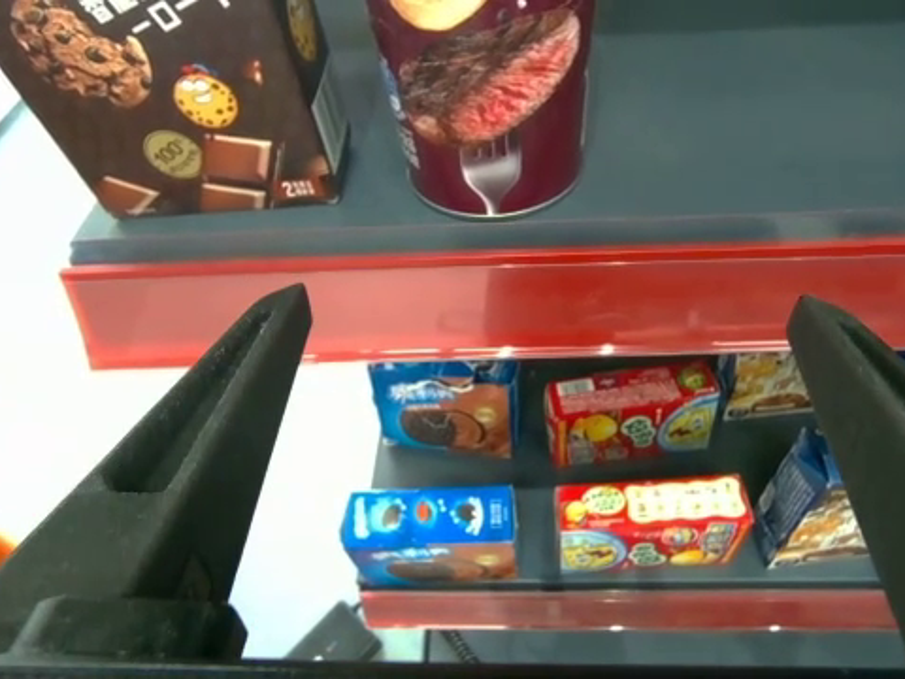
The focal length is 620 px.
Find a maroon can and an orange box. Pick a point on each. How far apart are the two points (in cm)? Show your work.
Maroon can: pixel (485, 57), depth ≈ 17.1 cm
Orange box: pixel (643, 525), depth ≈ 47.7 cm
Offset across the image ≈ 25.0 cm
Depth offset = 47.7 - 17.1 = 30.6 cm
Total distance = √(offset across the image² + depth offset²) = √(25.0² + 30.6²) = 39.5 cm
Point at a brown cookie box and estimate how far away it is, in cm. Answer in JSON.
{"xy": [180, 87], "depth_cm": 18.7}
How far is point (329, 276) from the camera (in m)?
0.211
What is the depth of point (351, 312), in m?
0.219
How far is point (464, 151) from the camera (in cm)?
19.4
